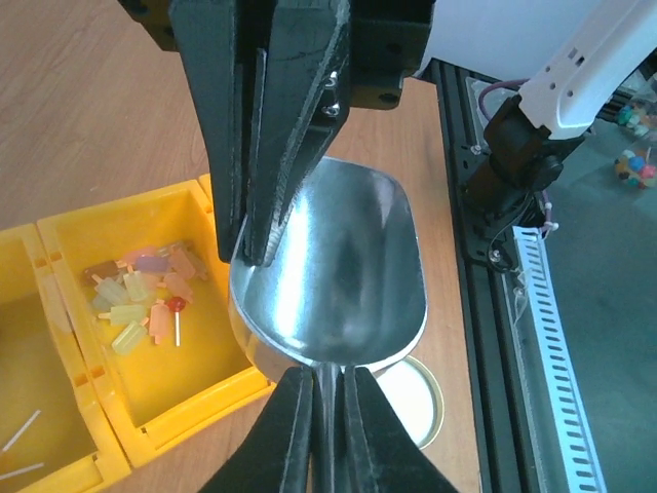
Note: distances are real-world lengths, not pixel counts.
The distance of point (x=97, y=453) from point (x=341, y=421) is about 23.7 centimeters.
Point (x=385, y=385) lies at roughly 36.6 centimeters from the camera.
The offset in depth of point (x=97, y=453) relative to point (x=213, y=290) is -12.7 centimeters.
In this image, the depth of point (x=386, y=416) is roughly 6.8 centimeters.
